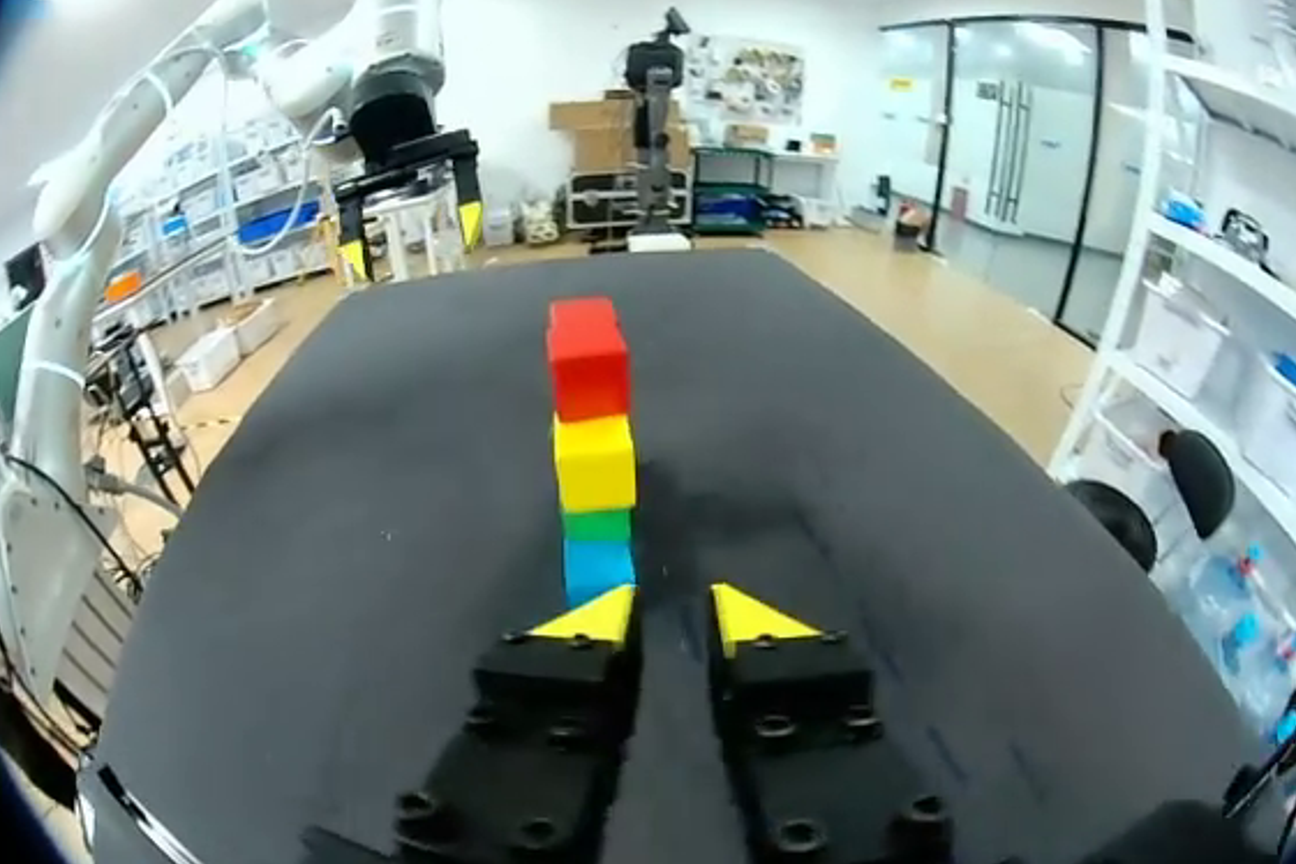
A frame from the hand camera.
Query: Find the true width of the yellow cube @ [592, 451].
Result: 31 mm
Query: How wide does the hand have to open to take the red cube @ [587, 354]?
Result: 30 mm
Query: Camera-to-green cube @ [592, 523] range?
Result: 209 mm
